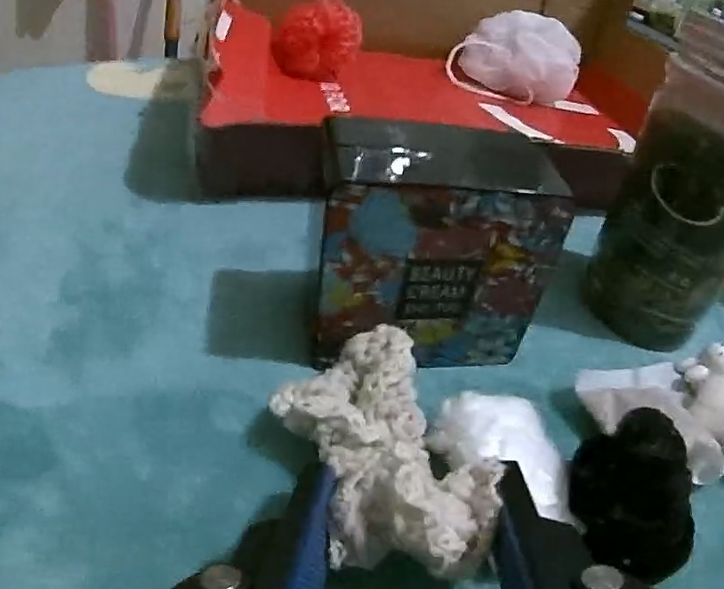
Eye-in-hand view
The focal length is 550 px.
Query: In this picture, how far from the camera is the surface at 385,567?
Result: 11.7 cm
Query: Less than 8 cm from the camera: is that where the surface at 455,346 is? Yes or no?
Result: no
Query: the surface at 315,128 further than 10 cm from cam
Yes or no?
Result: yes
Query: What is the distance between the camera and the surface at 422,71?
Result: 41.3 cm
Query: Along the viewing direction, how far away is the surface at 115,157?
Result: 25.5 cm
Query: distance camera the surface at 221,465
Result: 13.3 cm
